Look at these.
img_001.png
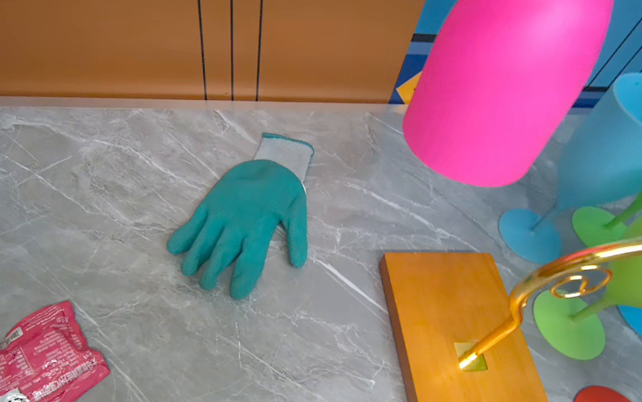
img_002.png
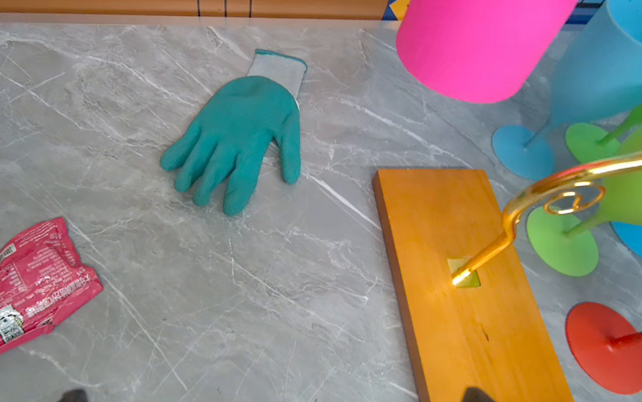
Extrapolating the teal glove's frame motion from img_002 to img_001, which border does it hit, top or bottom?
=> bottom
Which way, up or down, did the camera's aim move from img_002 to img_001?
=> up
